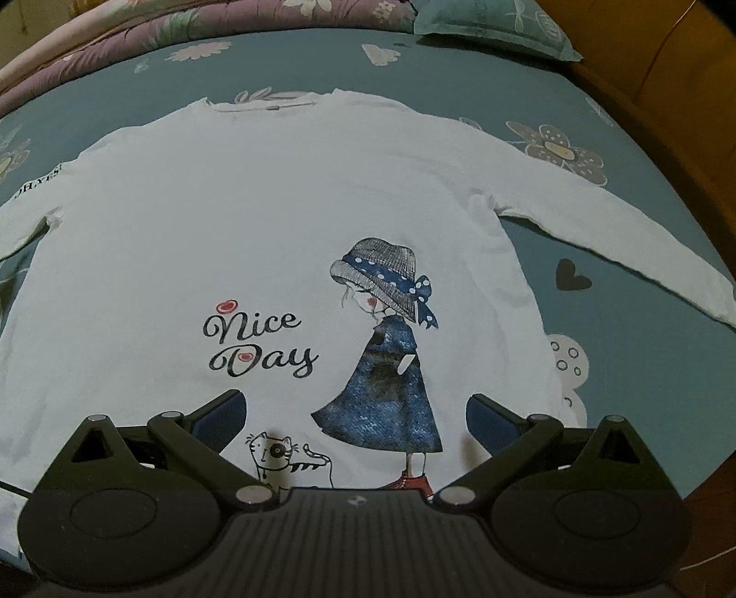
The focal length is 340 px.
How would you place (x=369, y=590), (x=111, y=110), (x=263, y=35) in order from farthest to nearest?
(x=263, y=35) > (x=111, y=110) > (x=369, y=590)

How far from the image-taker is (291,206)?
0.273 meters

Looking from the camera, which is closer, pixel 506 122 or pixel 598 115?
pixel 506 122

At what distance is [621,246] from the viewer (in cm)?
29.2

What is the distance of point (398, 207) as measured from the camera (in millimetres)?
282

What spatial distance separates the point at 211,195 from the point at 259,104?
186 millimetres

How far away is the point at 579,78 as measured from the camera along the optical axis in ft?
2.018

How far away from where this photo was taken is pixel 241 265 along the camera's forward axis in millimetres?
236

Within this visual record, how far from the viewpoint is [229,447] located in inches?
6.69

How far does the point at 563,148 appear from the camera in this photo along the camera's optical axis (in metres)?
0.411

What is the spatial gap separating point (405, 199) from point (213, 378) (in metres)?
0.208

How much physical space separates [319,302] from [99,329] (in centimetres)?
16.8

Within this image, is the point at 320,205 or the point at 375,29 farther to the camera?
the point at 375,29

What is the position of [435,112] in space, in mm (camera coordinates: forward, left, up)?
(402, -90, 247)

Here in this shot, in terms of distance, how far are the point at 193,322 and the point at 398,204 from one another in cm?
18.7

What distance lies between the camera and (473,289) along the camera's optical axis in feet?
0.804

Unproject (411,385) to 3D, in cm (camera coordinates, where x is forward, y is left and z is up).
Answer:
(20.2, -2.6, -5.2)

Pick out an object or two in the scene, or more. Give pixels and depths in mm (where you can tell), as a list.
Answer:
- teal floral bedsheet [646, 367]: 224 mm
- pillow [488, 25]
- white long-sleeved shirt [286, 219]: 264 mm
